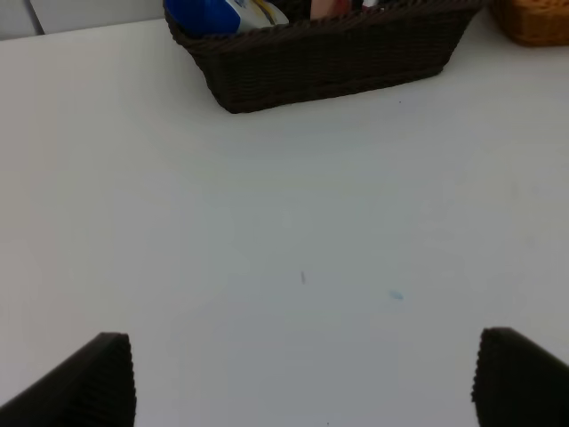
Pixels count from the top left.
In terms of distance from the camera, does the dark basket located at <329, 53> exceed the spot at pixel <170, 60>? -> No
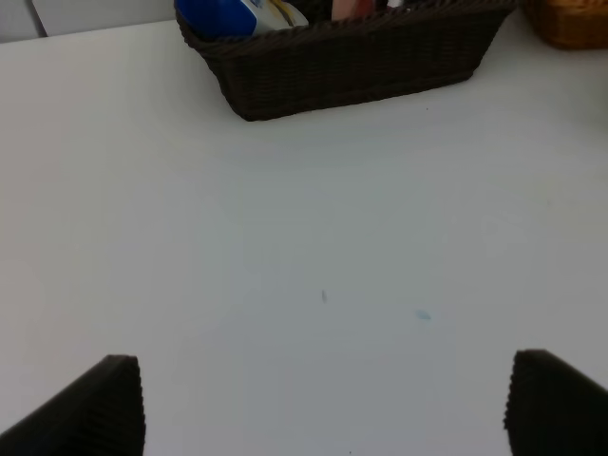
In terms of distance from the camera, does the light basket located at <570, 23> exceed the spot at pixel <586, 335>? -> Yes
